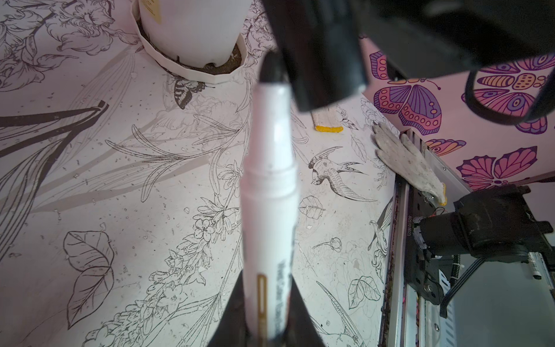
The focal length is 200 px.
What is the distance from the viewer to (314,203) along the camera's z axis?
30.4 centimetres

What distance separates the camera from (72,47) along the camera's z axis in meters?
0.207

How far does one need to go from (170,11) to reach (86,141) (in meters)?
0.161

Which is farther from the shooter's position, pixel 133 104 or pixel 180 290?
pixel 133 104

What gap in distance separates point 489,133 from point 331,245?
0.528 meters

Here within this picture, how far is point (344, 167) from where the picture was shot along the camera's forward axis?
373 millimetres

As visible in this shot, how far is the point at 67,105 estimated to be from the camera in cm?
18.5

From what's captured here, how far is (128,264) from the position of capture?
0.168 metres

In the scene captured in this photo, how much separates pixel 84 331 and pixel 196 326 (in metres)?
0.082

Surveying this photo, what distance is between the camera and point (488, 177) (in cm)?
58.2

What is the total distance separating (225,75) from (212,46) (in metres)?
0.038

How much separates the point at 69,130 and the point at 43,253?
106mm

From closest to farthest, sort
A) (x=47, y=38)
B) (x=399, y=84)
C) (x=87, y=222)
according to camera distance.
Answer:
(x=87, y=222), (x=47, y=38), (x=399, y=84)

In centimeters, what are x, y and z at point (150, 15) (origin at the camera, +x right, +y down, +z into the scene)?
(-15.4, -17.9, 22.5)

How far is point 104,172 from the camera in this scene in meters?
0.182

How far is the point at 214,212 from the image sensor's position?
22.2 centimetres

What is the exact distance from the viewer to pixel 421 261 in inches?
14.15

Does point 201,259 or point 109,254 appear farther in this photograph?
point 201,259

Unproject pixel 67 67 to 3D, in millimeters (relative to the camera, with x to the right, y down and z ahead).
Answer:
(-229, -108, 197)

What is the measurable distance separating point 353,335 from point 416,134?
53.4cm

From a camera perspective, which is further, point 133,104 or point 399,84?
point 399,84

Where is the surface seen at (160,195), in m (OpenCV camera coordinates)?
(-0.122, 0.021, 0.200)

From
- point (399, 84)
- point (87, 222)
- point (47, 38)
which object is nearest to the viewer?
point (87, 222)
